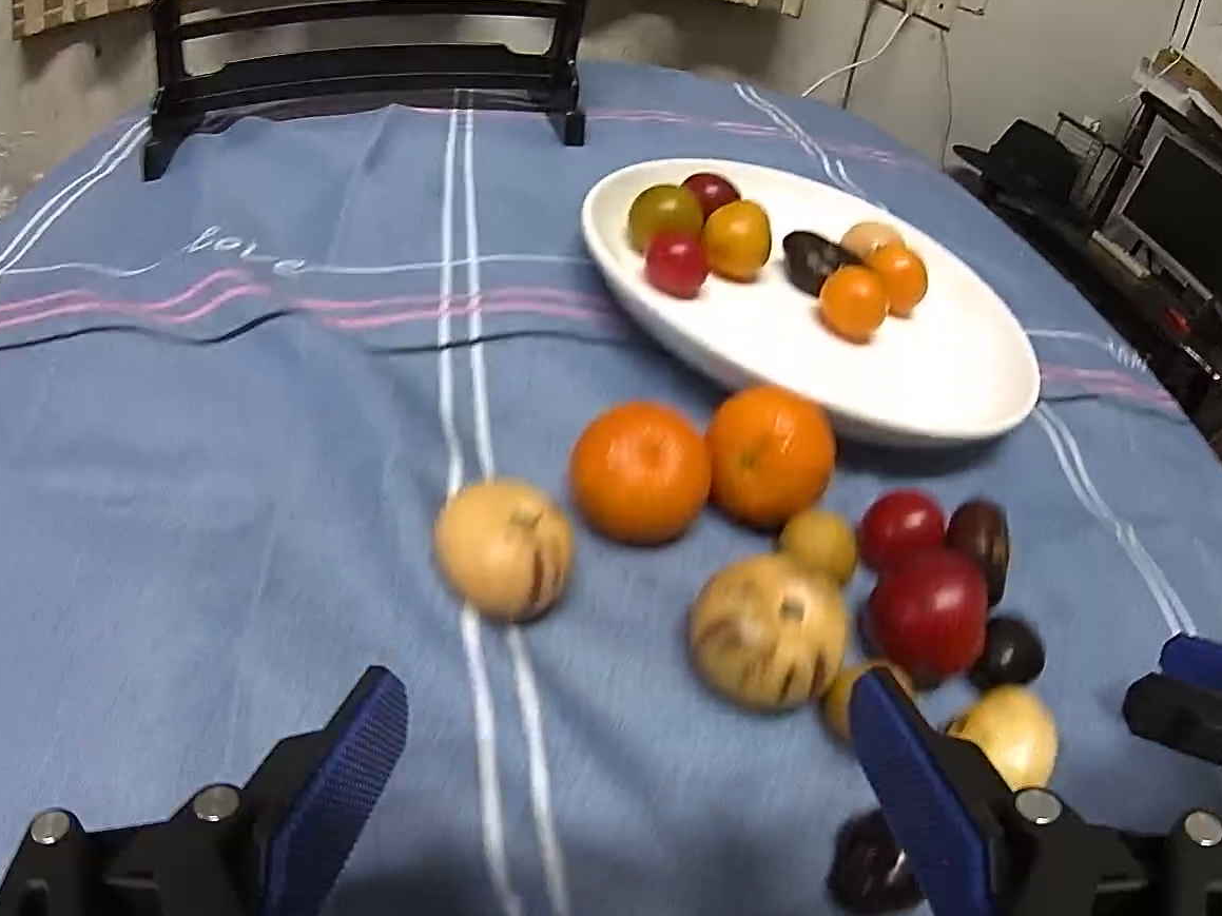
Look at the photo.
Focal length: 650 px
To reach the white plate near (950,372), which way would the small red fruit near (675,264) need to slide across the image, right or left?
right
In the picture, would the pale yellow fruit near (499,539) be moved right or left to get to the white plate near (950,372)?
right
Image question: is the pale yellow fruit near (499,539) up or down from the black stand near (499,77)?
down
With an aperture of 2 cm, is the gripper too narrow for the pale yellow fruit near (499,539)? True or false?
true
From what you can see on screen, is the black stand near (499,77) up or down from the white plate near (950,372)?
up
